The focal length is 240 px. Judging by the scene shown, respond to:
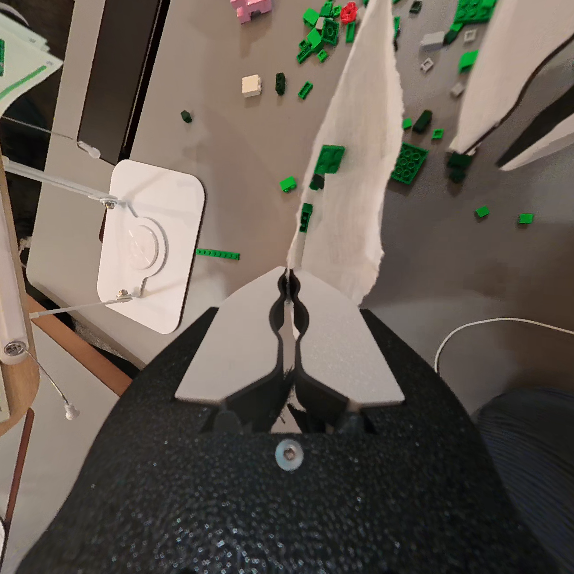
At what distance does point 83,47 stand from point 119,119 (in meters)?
0.128

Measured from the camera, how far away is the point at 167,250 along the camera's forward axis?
33.8cm

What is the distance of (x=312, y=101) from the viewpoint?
0.852ft

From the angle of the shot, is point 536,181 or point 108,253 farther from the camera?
point 108,253

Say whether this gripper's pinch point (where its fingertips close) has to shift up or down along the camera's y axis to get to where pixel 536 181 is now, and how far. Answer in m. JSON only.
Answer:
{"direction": "up", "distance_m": 0.081}

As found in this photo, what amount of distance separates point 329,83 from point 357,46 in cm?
18.7

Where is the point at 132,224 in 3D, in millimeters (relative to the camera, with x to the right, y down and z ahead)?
(-224, -91, 350)

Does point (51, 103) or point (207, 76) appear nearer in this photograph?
point (207, 76)

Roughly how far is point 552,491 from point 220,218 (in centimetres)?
36.1

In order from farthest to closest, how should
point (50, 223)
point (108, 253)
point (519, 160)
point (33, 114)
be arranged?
point (33, 114), point (50, 223), point (108, 253), point (519, 160)

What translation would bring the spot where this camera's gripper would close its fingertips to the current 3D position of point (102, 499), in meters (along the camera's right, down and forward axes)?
(-0.036, 0.050, -0.098)

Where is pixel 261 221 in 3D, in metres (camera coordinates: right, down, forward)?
(-0.031, -0.080, 0.292)

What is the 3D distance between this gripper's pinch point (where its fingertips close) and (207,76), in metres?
0.309

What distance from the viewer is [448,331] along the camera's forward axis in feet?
0.779

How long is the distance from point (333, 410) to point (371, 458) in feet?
0.064

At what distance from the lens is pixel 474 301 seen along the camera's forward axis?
228 millimetres

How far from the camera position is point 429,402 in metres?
0.063

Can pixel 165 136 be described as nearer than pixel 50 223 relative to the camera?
Yes

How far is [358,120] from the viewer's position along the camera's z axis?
10.8 cm

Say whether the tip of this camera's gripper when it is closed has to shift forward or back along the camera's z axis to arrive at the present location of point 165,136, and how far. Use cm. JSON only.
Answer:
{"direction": "forward", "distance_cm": 18.1}

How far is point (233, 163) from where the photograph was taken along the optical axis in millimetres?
297

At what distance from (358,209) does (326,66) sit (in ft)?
0.771

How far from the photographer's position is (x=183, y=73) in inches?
12.09

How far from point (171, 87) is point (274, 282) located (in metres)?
0.359

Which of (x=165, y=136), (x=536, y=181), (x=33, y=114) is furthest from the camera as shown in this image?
(x=33, y=114)

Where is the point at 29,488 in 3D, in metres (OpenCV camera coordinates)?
(-0.471, 0.368, 0.440)

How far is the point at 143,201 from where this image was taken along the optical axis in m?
0.344
